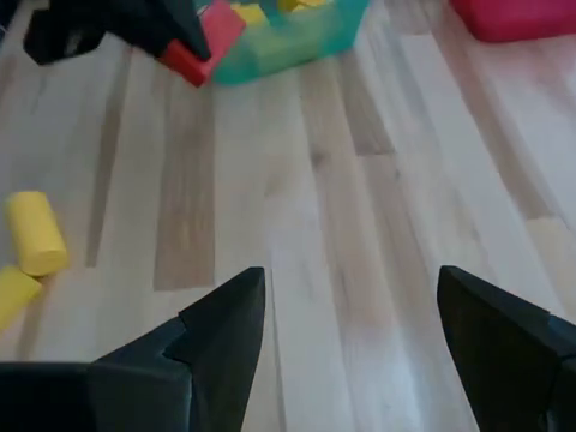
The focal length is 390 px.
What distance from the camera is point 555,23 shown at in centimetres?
45.1

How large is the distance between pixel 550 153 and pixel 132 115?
0.412 m

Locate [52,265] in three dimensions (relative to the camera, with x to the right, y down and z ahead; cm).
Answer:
(-17.2, 3.6, 29.4)

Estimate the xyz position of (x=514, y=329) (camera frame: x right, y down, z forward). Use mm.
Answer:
(41, 21, 69)

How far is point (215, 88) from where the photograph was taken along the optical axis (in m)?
0.414

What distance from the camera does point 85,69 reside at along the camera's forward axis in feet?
1.409

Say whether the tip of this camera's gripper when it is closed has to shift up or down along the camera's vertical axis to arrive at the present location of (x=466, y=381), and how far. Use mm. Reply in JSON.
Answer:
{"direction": "down", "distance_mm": 19}

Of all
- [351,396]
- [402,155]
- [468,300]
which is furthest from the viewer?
[402,155]

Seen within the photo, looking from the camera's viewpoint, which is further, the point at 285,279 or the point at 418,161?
the point at 418,161

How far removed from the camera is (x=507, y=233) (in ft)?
1.048

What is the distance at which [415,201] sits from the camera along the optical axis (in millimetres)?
338

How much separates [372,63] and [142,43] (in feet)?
0.881

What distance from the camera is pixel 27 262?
28.2 centimetres

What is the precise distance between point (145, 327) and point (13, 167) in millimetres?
201

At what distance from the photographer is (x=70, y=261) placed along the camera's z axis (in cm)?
30.8

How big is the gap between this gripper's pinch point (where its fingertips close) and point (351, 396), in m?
0.179

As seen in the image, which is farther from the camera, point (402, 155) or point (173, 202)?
point (402, 155)

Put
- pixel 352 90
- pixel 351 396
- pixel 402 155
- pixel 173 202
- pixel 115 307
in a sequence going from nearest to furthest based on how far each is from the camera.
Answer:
pixel 351 396, pixel 115 307, pixel 173 202, pixel 402 155, pixel 352 90

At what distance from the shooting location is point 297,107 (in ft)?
1.310

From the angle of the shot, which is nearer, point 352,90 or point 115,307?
point 115,307

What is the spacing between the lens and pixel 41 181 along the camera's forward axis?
1.143ft

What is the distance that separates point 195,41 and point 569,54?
1.496ft

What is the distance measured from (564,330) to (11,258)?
357mm

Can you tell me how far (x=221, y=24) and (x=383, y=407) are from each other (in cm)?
28.5

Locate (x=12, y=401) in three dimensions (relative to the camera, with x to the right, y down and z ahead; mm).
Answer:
(-25, 17, 37)

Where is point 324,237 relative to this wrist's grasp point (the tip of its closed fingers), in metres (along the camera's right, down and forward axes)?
(0.013, -0.002, 0.211)

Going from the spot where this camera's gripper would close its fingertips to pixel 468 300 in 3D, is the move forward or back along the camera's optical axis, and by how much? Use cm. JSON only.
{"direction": "back", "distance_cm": 2.4}
